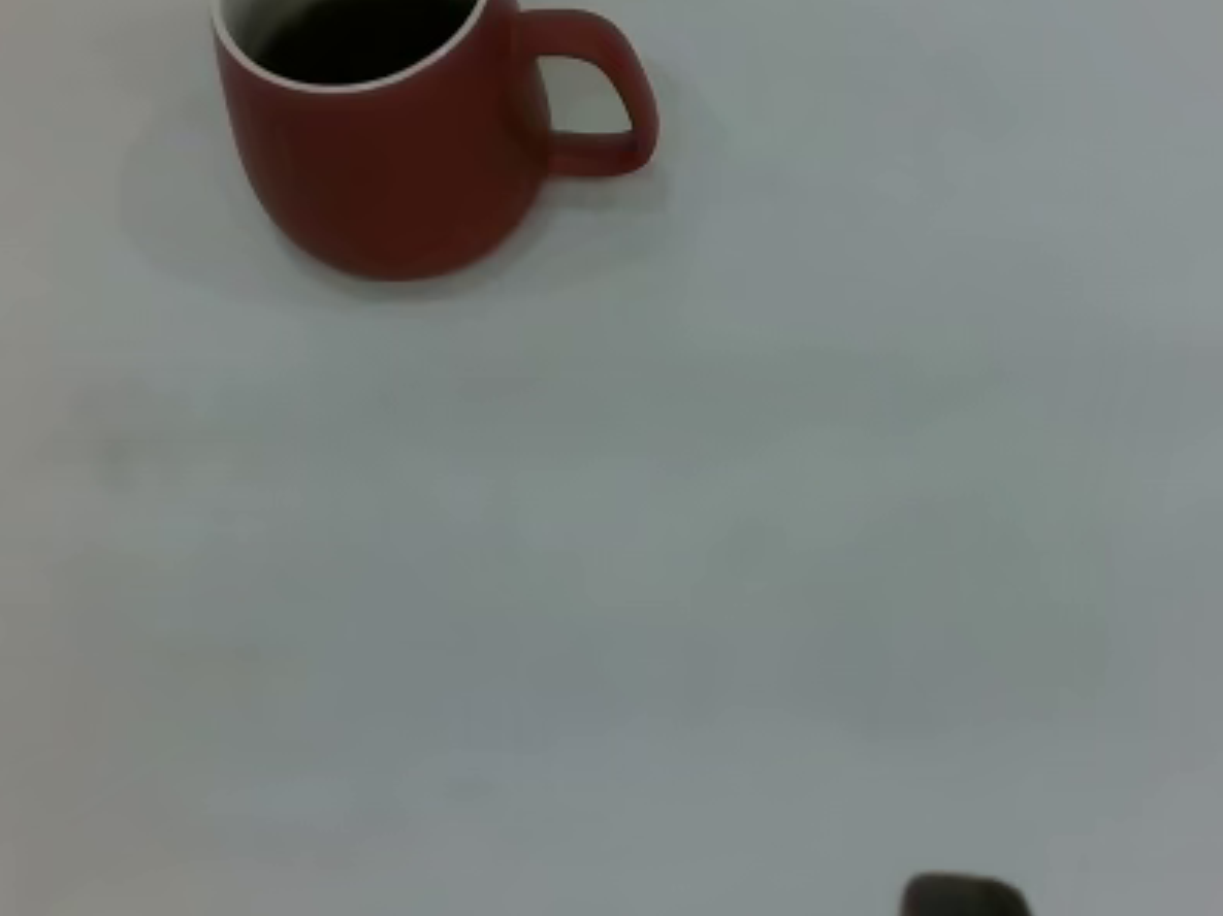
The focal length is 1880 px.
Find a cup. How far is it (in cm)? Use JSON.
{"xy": [394, 177], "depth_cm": 53.6}
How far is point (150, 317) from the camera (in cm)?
57.8
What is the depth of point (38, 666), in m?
0.521
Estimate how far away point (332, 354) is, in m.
0.569
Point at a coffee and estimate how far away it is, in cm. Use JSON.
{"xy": [369, 32], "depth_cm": 58.4}
